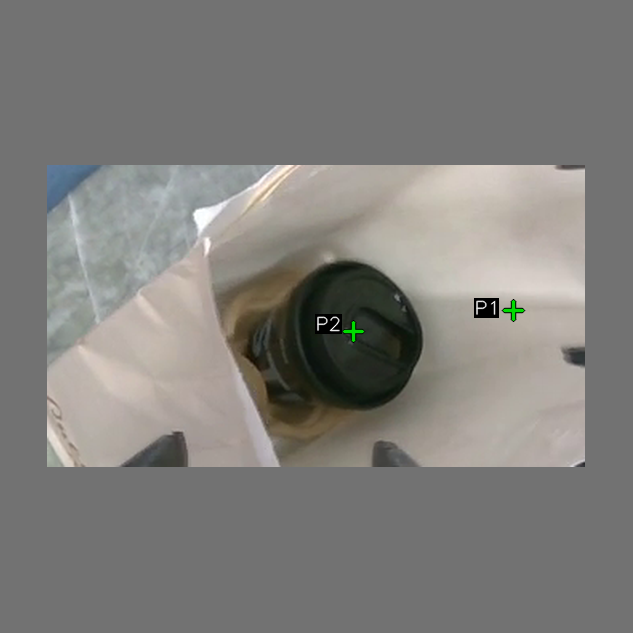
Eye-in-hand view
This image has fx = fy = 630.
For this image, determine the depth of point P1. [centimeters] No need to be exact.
34

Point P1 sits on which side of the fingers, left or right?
right

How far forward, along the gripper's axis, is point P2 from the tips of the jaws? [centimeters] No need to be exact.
16

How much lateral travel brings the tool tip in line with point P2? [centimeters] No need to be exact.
3 to the right

